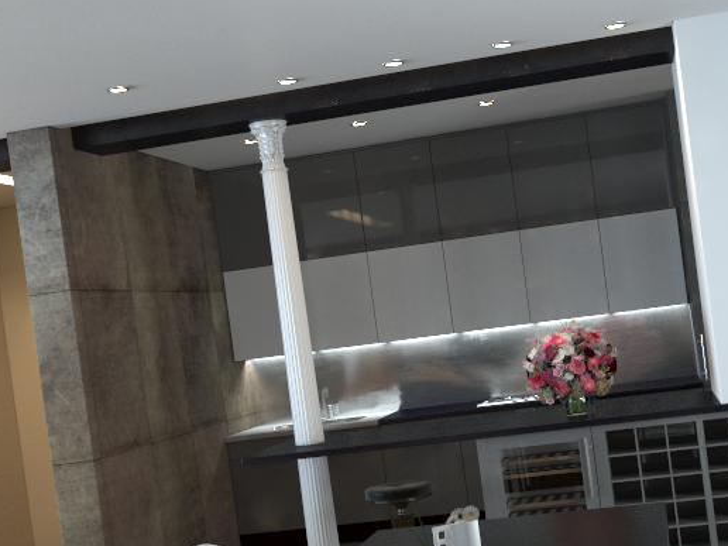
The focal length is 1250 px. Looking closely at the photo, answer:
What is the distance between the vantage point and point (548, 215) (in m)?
9.47

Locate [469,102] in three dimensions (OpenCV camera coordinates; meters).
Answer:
(0.70, -1.14, 8.42)

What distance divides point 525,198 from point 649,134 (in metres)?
1.03

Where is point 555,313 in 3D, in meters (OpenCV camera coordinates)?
(1.45, 0.31, 9.44)

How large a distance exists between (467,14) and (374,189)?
12.5ft

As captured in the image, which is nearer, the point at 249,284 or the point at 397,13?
the point at 397,13

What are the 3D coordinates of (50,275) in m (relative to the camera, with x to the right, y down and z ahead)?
(-1.84, 0.02, 7.44)

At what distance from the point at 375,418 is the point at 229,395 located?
3.94 ft

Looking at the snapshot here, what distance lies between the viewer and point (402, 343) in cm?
1007

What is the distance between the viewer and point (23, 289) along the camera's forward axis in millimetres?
10670

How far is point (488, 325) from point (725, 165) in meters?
3.24

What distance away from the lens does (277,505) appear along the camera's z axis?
31.1 feet

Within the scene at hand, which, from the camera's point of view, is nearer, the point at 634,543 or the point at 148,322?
the point at 634,543

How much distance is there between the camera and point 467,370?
9951 mm

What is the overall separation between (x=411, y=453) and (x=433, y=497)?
0.37 metres

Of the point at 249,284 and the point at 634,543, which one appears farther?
the point at 249,284

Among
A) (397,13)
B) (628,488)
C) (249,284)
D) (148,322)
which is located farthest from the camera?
(249,284)

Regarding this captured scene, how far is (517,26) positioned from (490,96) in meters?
1.93

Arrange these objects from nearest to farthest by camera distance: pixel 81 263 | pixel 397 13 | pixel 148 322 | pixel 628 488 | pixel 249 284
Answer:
pixel 397 13, pixel 628 488, pixel 81 263, pixel 148 322, pixel 249 284

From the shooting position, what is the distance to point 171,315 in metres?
8.88

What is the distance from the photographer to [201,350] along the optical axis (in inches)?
368

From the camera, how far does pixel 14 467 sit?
10.5m

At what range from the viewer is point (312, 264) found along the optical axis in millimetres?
9875
